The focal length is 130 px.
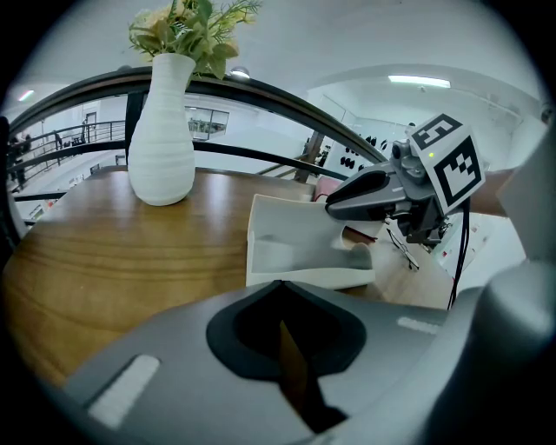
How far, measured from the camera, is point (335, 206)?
163 mm

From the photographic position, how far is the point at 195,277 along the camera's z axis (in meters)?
0.10

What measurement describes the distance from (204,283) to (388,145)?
152.30 inches

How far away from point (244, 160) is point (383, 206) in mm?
2019

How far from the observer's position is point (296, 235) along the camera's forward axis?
165 mm

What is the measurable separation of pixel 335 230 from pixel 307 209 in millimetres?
56

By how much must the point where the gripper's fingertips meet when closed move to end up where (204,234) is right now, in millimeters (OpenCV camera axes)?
(-99, -36, 35)

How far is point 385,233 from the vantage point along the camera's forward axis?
0.34m

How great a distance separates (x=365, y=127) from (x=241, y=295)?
4363 millimetres

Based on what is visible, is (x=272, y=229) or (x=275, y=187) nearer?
(x=272, y=229)

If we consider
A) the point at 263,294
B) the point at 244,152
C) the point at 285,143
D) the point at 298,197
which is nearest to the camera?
the point at 263,294

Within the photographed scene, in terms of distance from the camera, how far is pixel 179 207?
168 mm

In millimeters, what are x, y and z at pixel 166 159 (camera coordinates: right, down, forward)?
(-143, -76, 127)

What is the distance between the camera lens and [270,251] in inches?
5.93

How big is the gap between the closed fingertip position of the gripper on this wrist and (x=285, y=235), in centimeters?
6.3

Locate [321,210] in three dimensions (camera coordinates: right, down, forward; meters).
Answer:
(0.057, -0.013, 0.175)

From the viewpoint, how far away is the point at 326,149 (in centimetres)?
347.0

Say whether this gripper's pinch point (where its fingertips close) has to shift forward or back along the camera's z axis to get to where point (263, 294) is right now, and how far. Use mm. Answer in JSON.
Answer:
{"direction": "back", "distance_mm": 32}

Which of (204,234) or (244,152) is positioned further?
(244,152)

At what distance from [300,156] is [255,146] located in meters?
0.79

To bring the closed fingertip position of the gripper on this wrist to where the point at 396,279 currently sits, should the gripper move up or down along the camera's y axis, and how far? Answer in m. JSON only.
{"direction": "down", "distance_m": 0.053}

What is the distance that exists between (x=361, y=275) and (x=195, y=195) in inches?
11.17

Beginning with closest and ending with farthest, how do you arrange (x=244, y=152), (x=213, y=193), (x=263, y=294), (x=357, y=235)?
(x=263, y=294) → (x=213, y=193) → (x=357, y=235) → (x=244, y=152)

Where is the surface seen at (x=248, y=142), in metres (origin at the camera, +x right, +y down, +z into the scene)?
(-0.533, -1.342, 2.039)

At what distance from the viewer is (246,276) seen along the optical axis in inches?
4.76

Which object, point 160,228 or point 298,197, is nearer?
point 160,228

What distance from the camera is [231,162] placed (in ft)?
5.79
